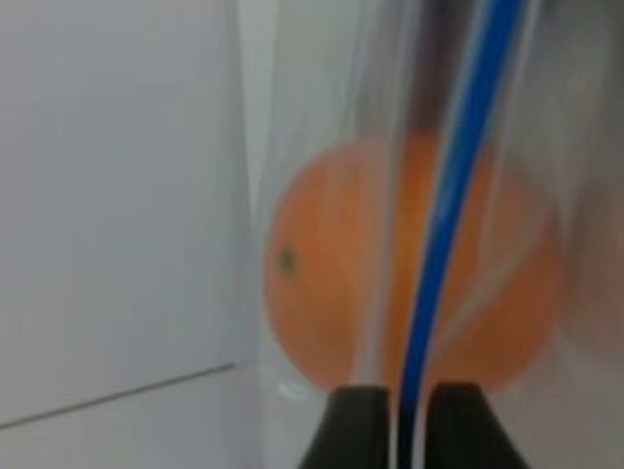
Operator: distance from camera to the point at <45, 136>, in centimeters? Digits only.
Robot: 41.2
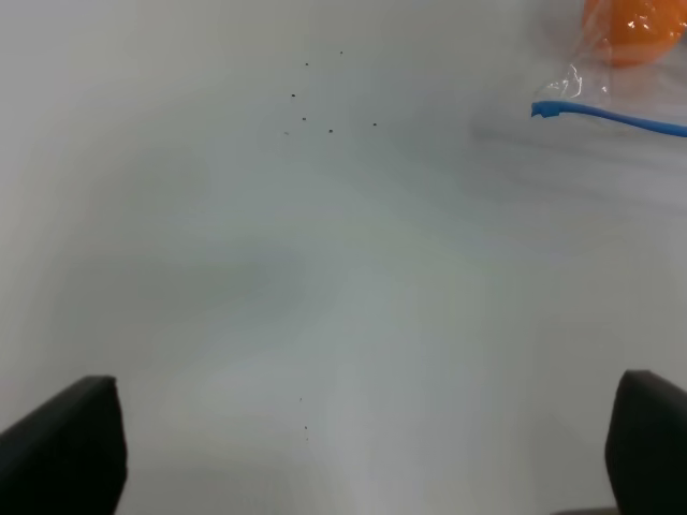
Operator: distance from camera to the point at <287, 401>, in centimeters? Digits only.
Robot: 32.1
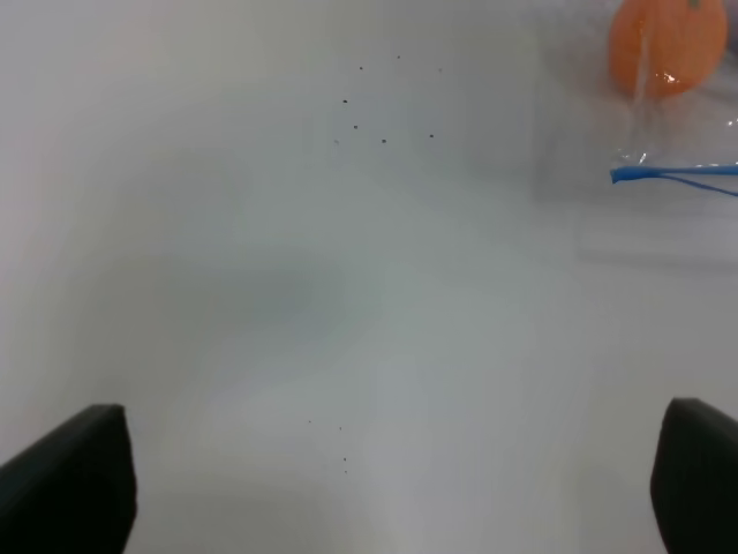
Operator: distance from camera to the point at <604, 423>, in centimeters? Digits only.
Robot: 31.6
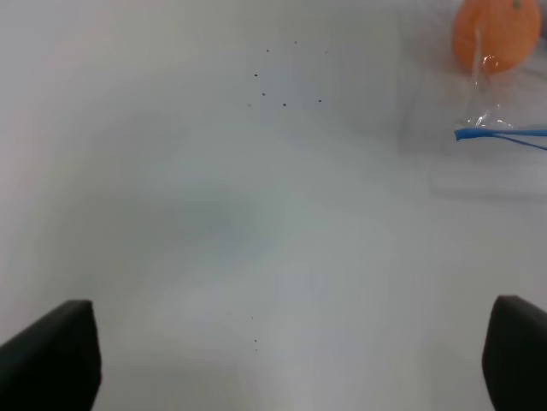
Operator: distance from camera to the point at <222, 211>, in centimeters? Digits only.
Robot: 37.5
